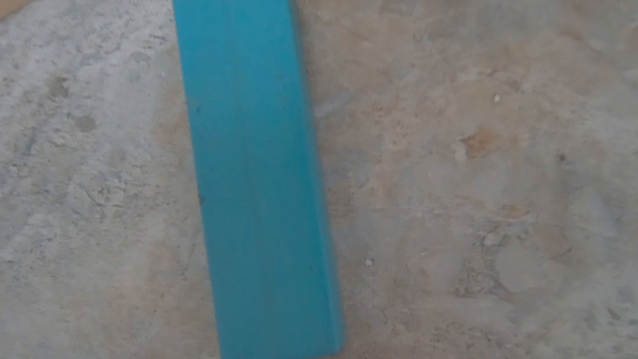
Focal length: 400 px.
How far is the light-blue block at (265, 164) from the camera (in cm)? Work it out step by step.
Physical size ≈ 3.0 cm
Endpoints: (196, 174), (318, 157)
Apparent size = √((318 − 196)² + (174 − 157)²) = 123 px
Depth = focal length × physical size / apparent size = 400 × 3.0 / 123 = 9.8 cm
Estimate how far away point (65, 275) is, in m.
0.116
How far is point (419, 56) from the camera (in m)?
0.109
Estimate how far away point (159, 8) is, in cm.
11.6
